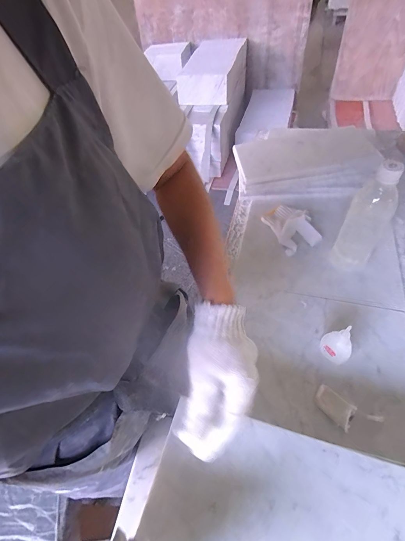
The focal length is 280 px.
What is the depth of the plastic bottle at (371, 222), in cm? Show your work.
Edge pixels: (396, 160), (341, 269)
Physical size ≈ 20.5 cm
Size in pixels = √((396 - 341)² + (269 - 160)²) = 122 px
Distance = focal length · physical size / size in pixels = 280 · 20.5 / 122 = 47.0 cm
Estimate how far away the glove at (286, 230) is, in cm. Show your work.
Edge pixels: (280, 205), (311, 247)
Physical size ≈ 11.1 cm
Size in pixels = √((311 - 280)² + (247 - 205)²) = 52 px
Distance = focal length · physical size / size in pixels = 280 · 11.1 / 52 = 59.8 cm
